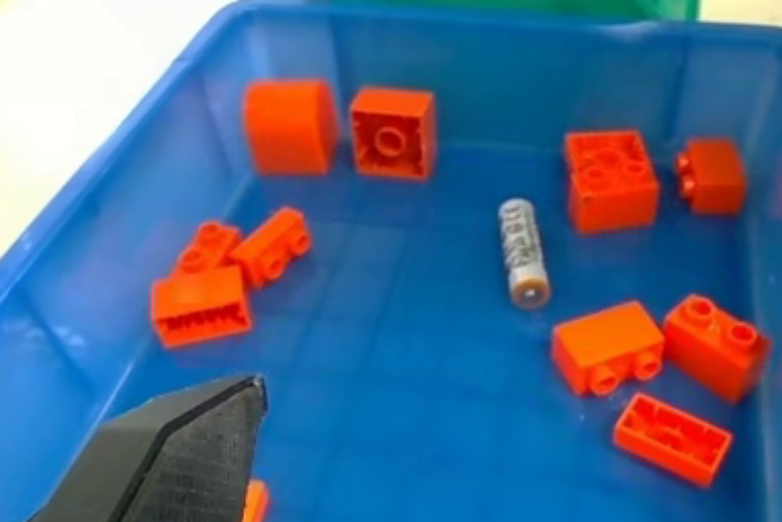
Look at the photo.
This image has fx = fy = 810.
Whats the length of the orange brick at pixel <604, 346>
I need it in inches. It's about 1.3 in long.
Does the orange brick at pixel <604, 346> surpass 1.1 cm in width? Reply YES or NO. YES
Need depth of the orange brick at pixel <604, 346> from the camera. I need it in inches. Roughly 9.7 in.
